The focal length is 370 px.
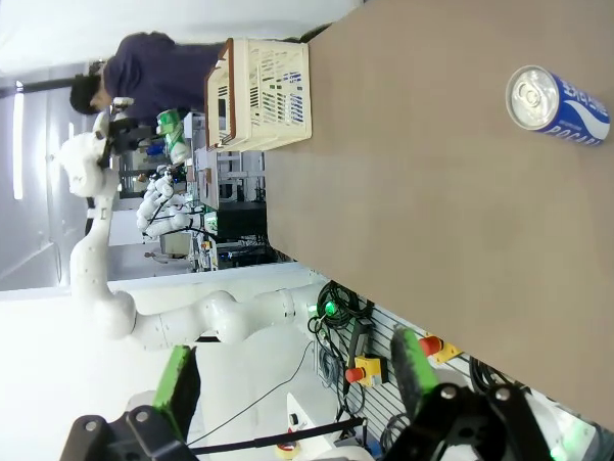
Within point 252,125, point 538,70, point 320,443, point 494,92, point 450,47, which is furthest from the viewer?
point 320,443

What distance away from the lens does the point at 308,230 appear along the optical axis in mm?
975

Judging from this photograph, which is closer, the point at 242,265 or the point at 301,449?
the point at 301,449

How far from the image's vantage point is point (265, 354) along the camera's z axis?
216.2cm

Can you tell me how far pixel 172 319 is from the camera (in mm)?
1004

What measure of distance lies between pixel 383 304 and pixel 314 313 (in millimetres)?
471

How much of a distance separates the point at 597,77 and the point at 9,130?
11.720 feet

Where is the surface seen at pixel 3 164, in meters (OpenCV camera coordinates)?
(-2.482, -0.575, 2.256)

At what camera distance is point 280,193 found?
45.07 inches

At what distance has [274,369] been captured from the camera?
2.20 m

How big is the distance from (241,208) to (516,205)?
291.5cm

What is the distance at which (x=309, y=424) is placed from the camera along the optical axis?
116.3cm

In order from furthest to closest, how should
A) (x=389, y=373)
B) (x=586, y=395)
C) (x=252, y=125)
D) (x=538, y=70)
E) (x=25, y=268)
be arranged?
(x=25, y=268), (x=389, y=373), (x=252, y=125), (x=586, y=395), (x=538, y=70)

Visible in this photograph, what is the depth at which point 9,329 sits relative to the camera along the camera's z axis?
154.1 centimetres

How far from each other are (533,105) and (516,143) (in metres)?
0.17

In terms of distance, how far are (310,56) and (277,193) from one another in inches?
17.94

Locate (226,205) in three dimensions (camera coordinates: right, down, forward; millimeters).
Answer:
(-721, -222, 3235)

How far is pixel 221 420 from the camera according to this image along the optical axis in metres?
2.09

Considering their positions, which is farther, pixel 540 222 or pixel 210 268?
pixel 210 268

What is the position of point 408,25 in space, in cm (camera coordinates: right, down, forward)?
(17.0, -34.5, 53.6)

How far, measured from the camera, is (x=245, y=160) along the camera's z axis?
12.651ft

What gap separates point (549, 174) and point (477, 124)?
0.421ft

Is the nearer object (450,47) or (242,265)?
(450,47)
